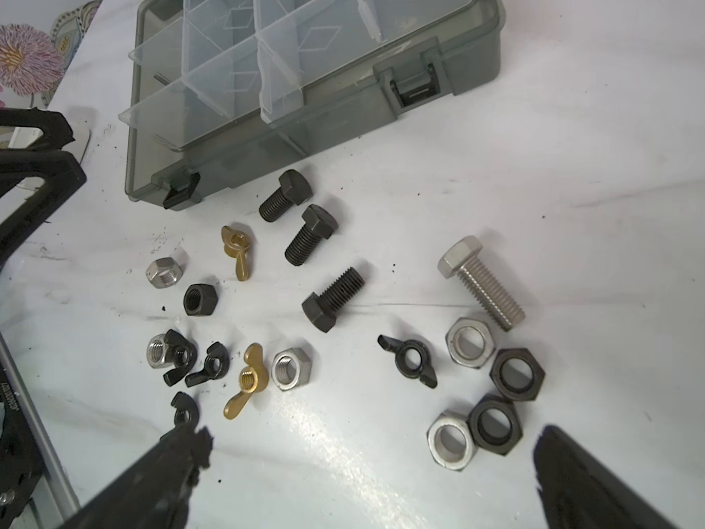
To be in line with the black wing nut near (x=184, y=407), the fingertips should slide 0.133 m left.
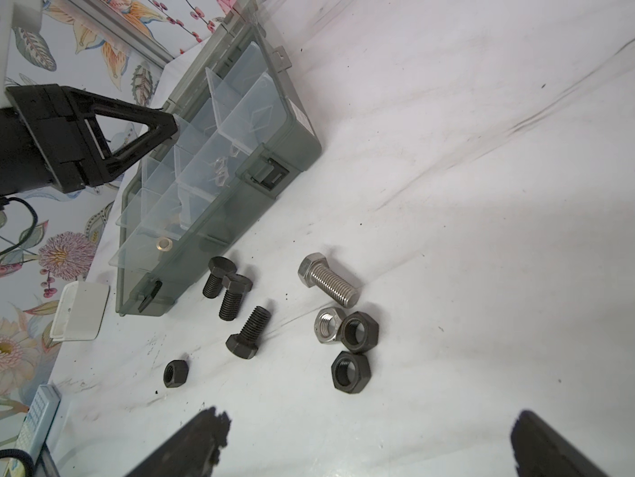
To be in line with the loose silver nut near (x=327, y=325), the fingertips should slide 0.024 m left.
